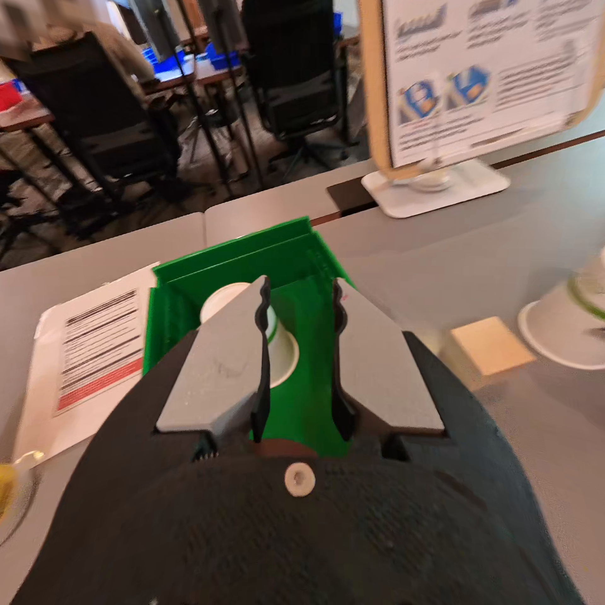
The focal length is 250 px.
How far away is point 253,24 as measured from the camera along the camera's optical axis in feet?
4.135

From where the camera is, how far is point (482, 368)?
9.26 inches

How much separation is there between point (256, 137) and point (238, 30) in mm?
1500

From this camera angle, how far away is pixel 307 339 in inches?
13.24

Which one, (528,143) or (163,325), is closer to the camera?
(163,325)

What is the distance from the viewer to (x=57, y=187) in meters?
2.678

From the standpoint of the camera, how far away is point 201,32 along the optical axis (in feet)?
8.983

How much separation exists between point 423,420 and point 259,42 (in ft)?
6.226

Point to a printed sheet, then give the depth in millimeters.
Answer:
(95, 350), 388 millimeters

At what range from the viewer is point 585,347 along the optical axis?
0.249m

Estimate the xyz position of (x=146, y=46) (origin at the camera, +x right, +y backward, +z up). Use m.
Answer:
(-1.186, -1.929, 1.943)

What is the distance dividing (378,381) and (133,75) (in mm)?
2200

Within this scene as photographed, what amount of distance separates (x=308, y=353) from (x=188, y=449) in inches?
10.63

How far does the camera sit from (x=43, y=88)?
126.6cm

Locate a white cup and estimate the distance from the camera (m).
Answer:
(281,353), 0.288 m

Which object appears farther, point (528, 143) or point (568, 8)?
point (528, 143)

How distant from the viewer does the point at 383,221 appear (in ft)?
1.497

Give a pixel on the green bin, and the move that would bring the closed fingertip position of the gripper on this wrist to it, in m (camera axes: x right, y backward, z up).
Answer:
[235,258], offset (-0.089, -0.189, 0.044)

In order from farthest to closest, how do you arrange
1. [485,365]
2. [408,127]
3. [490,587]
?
1. [408,127]
2. [485,365]
3. [490,587]

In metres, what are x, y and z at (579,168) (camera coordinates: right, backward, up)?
(0.495, -0.453, 0.240)
